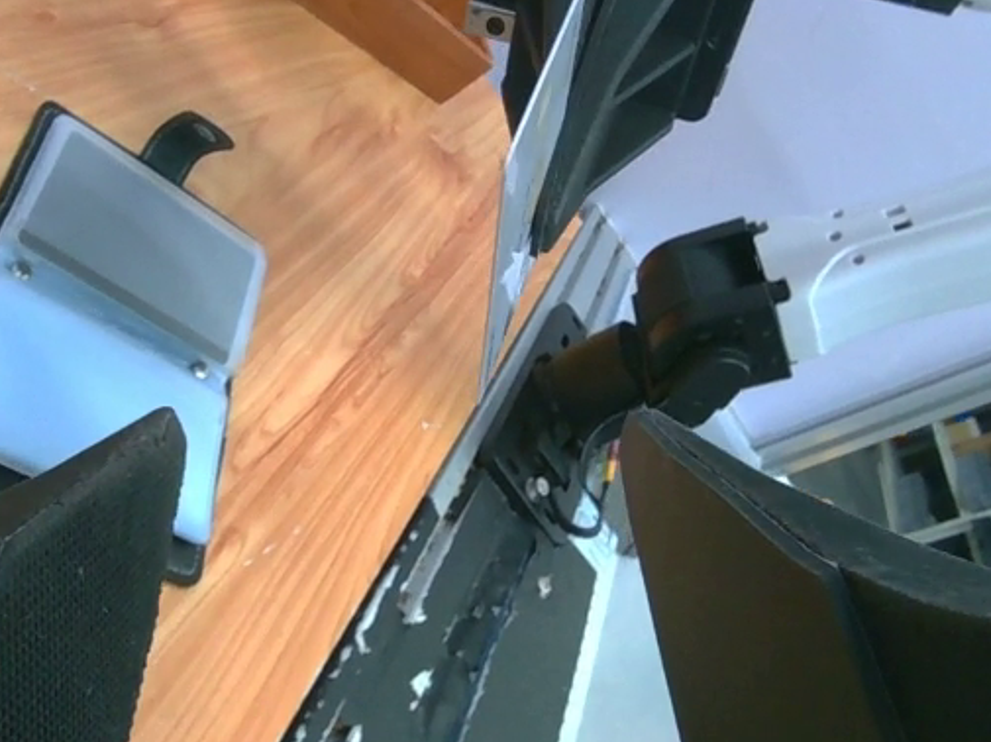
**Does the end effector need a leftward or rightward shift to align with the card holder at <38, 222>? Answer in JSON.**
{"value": "left"}

